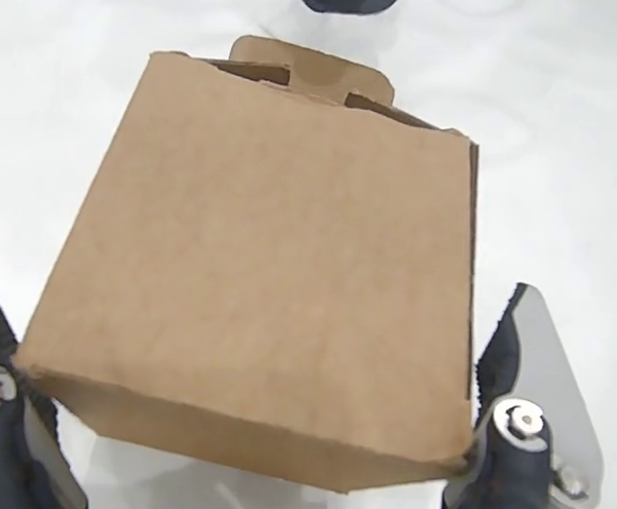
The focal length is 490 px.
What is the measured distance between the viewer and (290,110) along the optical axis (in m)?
0.117

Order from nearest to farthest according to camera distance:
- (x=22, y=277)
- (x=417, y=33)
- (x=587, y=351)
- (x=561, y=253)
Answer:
(x=22, y=277)
(x=587, y=351)
(x=561, y=253)
(x=417, y=33)

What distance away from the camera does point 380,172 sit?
0.373 ft

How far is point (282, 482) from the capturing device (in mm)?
150

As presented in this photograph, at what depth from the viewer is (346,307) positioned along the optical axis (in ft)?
0.310

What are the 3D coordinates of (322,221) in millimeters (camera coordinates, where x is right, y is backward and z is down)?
(3, -103, -7)

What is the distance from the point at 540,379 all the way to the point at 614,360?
0.421 feet

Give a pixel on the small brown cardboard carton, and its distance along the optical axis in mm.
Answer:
(271, 270), 95 mm

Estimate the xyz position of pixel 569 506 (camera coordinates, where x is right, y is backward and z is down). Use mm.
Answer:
(41, -79, 40)

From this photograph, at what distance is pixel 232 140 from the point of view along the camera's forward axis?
0.358 ft

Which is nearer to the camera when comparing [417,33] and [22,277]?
[22,277]

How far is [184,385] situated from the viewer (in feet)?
0.259

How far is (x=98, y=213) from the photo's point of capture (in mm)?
93

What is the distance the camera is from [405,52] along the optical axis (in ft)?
0.848

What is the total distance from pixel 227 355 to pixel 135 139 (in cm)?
5.2

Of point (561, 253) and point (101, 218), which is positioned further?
point (561, 253)

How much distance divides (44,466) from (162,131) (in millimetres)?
70
